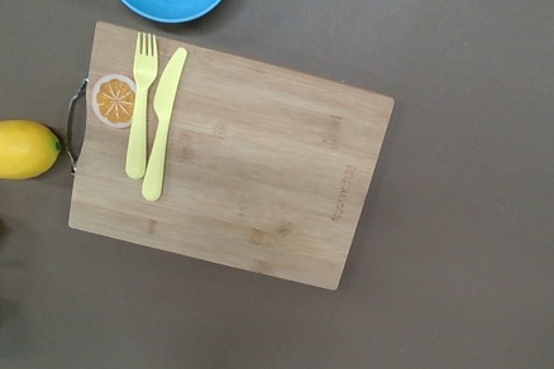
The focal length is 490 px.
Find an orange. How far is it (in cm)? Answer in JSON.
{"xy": [113, 92], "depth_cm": 53.1}
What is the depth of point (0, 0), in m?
0.52
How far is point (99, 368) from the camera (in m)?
0.63
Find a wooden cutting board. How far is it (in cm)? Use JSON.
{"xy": [273, 145], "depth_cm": 55.0}
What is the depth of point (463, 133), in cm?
55.8
